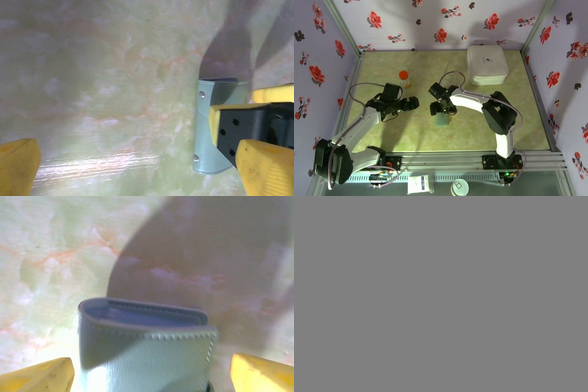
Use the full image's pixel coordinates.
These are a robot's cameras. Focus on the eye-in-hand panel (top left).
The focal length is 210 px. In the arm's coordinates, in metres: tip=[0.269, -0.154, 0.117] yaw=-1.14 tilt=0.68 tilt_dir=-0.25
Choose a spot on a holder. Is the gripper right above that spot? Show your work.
Holder: pixel (202, 127)
Going straight down, the gripper lands at: (86, 104)
Offset right in the image ≈ 0.127 m
Offset up in the image ≈ -0.032 m
Image right, in the arm's axes = (cos(yaw), sin(yaw)) = (cos(-1.14), sin(-1.14)) = (0.418, -0.909)
Image up, in the arm's axes = (-sin(yaw), cos(yaw)) = (0.909, 0.418)
Move = offset right × image right + offset up × image up = 0.127 × (0.418, -0.909) + (-0.032) × (0.909, 0.418) = (0.024, -0.129) m
New position = tip + move = (0.269, -0.154) + (0.024, -0.129) = (0.293, -0.283) m
Distance to move = √(0.024² + (-0.129)²) = 0.131 m
Lined up (within 0.02 m)? 0.131 ≥ 0.02, so no
